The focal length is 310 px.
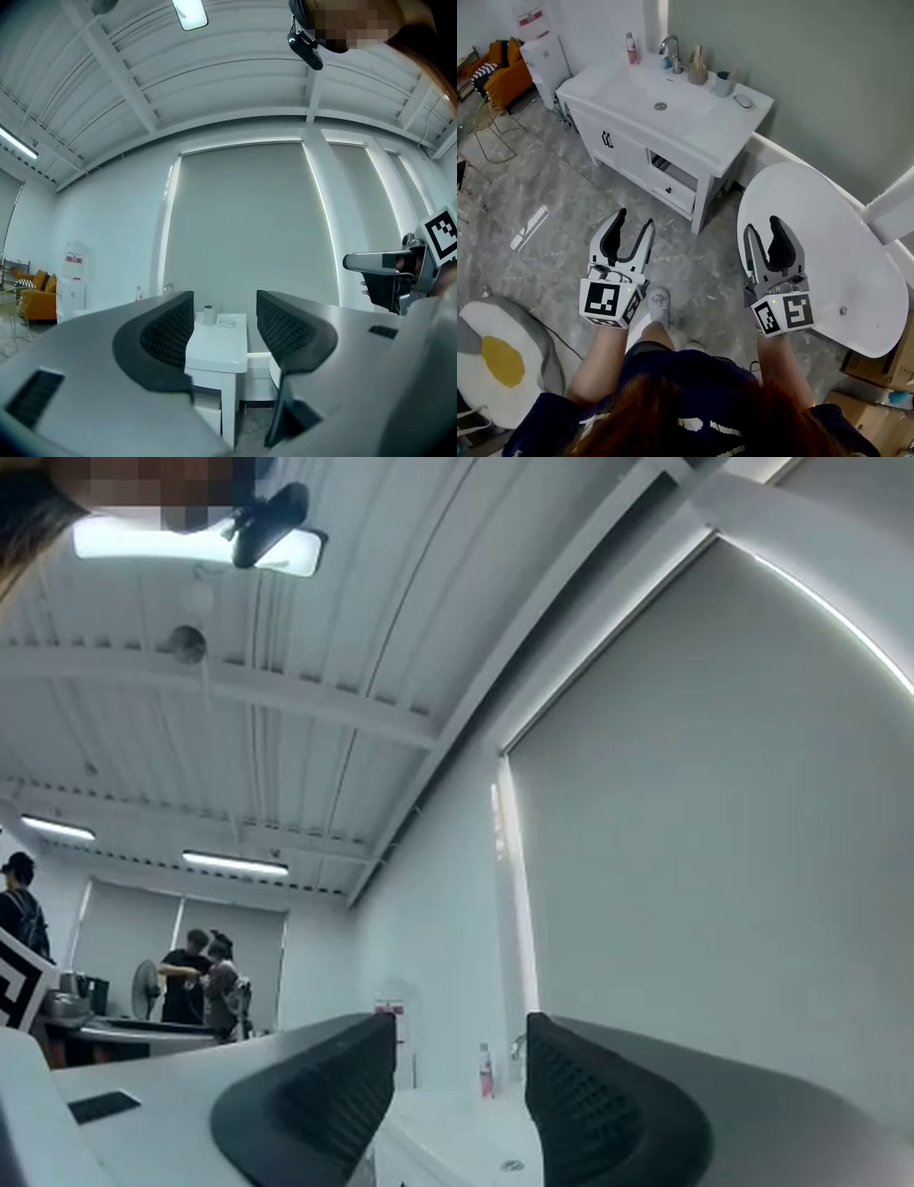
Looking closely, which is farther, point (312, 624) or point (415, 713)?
point (415, 713)

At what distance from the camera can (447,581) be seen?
1.468 metres

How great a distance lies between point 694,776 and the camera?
35.96 inches

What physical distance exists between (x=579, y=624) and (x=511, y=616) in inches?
17.36

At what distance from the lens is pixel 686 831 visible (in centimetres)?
89.9

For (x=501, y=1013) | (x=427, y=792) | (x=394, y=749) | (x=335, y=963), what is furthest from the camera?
(x=335, y=963)

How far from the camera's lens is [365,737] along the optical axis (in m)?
2.356

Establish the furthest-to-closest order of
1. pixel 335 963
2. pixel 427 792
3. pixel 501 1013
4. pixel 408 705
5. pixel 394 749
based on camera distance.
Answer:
pixel 335 963 > pixel 427 792 > pixel 394 749 > pixel 408 705 > pixel 501 1013

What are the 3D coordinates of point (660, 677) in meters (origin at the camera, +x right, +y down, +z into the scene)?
(0.821, -0.604, 1.108)

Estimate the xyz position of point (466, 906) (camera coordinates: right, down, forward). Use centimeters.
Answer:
(5.4, 48.1, 172.9)

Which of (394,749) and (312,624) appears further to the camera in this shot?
(394,749)

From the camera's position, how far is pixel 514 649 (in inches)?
63.28

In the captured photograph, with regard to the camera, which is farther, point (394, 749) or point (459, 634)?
point (394, 749)

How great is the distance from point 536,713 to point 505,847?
80.8cm

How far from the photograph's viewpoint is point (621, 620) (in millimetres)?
1296

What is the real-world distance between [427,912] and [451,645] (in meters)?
1.812

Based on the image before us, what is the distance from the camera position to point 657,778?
1.044m

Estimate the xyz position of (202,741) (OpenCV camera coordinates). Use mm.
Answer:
(-2129, -732, 2180)

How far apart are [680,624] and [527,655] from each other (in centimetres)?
84.3

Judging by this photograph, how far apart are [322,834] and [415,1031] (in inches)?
96.84

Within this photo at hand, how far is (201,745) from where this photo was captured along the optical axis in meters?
2.212

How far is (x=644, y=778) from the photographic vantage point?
1093 mm

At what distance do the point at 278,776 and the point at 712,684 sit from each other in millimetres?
3072
